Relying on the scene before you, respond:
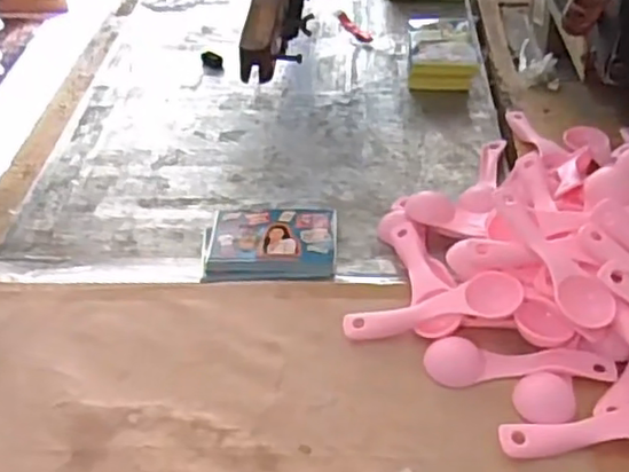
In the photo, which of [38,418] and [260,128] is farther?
[260,128]

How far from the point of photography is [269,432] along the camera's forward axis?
41.9 centimetres

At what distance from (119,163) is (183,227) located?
11.3cm

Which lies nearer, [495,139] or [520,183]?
[520,183]

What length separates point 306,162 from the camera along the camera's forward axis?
0.634m

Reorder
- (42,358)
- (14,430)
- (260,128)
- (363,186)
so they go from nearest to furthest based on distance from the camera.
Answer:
(14,430)
(42,358)
(363,186)
(260,128)

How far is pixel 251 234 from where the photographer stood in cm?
54.5

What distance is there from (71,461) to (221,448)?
8.3cm

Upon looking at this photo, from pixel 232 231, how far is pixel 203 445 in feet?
0.586

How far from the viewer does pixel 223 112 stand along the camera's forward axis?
703 mm

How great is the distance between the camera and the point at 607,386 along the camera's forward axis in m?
0.424

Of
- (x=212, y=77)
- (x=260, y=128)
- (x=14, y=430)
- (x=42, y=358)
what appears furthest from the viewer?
(x=212, y=77)

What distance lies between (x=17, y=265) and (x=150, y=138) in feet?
0.593

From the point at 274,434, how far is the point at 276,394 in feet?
0.089

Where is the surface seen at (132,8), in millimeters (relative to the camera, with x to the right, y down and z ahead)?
(-225, -281, 914)

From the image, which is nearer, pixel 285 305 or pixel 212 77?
pixel 285 305

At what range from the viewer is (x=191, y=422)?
42.9 cm

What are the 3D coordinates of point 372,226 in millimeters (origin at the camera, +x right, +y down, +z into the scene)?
(45, -8, 566)

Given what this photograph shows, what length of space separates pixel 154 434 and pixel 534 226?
0.270 meters

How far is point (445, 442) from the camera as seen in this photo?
16.14 inches

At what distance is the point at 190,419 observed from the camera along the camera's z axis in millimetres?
430

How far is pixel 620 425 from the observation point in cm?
39.8

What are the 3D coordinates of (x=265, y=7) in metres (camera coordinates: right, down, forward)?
(-0.040, -0.187, 0.601)
